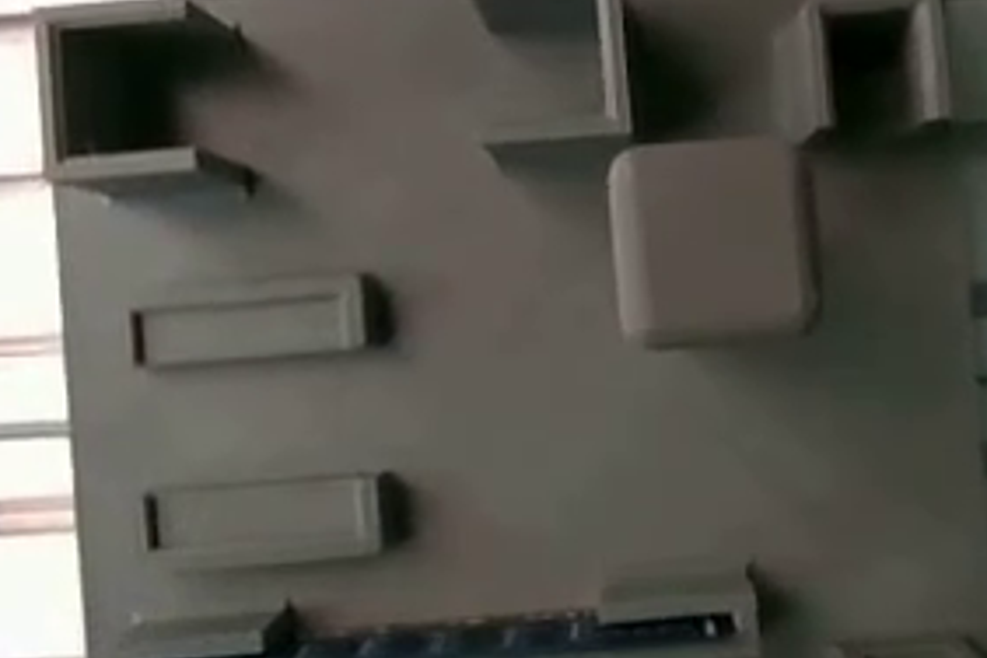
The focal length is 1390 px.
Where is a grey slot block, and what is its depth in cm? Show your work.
Pixel: (278, 523)
Edge pixels: (147, 530), (388, 516)
Apparent span = √((388 - 147)² + (530 - 516)²) = 241 px
True span ≈ 5.7 cm
Distance from the camera = focal length · true span / apparent span = 1390 · 5.7 / 241 = 32.9 cm
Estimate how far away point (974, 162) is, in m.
0.344
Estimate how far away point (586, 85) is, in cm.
33.6
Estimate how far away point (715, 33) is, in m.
0.338
